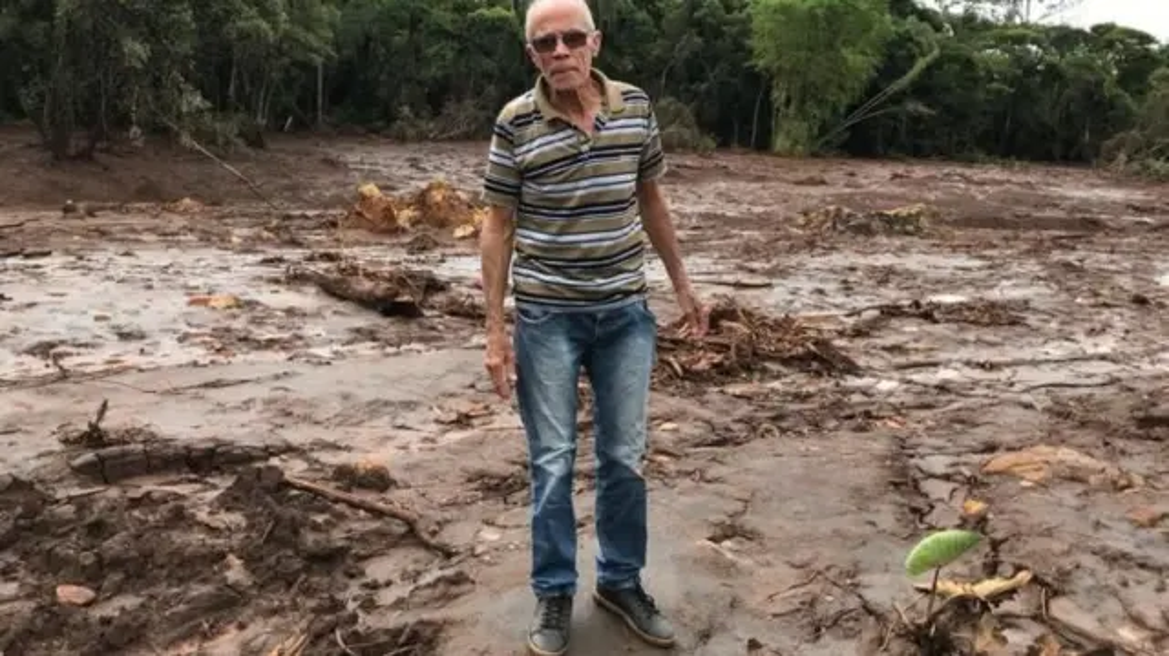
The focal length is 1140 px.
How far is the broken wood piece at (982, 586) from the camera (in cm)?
373.4
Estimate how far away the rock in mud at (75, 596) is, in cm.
371.3
